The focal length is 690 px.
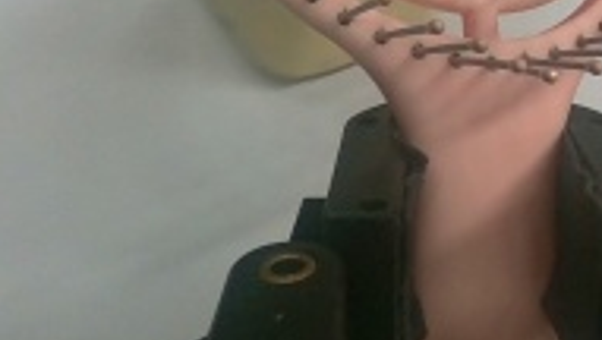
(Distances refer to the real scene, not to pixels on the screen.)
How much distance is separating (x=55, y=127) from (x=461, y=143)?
0.20 m

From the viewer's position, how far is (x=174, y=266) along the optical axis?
228 millimetres

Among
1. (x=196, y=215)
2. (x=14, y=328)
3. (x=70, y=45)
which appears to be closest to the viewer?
(x=14, y=328)

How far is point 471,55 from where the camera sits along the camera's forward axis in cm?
7.2

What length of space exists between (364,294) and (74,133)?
0.20 m

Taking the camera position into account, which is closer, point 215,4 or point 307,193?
point 307,193

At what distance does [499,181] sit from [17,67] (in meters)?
0.23

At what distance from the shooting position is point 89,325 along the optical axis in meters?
0.22

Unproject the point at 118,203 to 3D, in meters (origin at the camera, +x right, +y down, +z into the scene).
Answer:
(-0.058, 0.011, 0.238)

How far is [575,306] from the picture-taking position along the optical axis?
0.07 m

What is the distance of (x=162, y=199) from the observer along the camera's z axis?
23.9cm

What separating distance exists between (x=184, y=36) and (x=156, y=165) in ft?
0.19

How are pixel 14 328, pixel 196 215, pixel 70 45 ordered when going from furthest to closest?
pixel 70 45
pixel 196 215
pixel 14 328

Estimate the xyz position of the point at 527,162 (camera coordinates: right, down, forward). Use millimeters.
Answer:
(27, -1, 78)

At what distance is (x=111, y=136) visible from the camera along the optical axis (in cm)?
25.0

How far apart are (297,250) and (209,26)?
0.718 feet

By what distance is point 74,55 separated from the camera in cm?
26.6

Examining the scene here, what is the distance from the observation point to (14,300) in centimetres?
22.0

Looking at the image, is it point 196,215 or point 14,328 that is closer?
point 14,328

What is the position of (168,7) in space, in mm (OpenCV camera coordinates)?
(-51, -65, 281)

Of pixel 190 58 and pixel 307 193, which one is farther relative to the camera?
pixel 190 58

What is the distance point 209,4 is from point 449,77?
22.3cm

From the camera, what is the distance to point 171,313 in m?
0.22
